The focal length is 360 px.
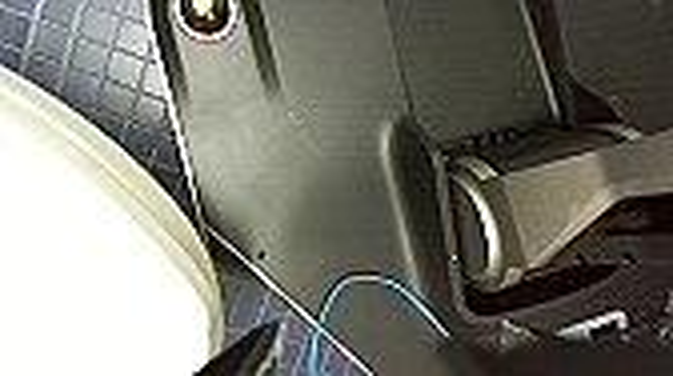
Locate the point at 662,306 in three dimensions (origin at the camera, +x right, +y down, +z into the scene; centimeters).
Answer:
(39.8, 13.1, 42.5)

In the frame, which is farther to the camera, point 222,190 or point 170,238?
point 222,190

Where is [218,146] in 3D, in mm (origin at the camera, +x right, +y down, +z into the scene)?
(-107, -48, 338)

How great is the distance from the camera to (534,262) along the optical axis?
265 millimetres

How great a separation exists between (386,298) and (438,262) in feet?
0.21

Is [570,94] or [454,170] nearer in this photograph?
[454,170]

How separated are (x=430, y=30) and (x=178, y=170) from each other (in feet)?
1.48

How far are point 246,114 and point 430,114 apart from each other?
0.664 feet

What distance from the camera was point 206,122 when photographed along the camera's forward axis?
0.34m

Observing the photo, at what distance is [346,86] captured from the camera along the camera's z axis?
0.36m

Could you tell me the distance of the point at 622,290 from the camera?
0.41 meters

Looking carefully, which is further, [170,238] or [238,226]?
[238,226]

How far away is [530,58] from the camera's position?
16.65 inches

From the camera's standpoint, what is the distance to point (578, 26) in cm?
39.8

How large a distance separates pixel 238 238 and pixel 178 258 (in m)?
0.12

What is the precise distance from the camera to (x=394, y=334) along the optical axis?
370 mm

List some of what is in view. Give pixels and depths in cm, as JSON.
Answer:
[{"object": "checked floor", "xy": [90, 50], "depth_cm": 56.3}]

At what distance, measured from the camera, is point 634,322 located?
1.378 feet
